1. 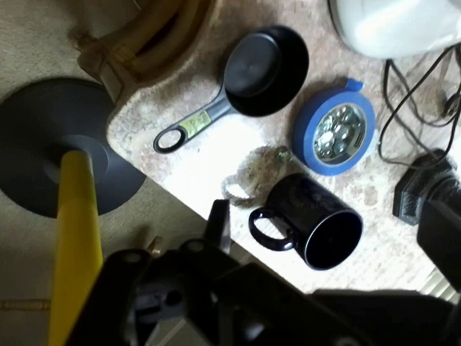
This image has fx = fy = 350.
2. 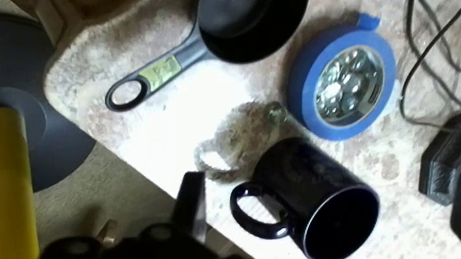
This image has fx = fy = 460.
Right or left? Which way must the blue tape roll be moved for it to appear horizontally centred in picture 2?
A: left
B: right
A
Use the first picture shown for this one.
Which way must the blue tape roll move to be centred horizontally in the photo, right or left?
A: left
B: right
A
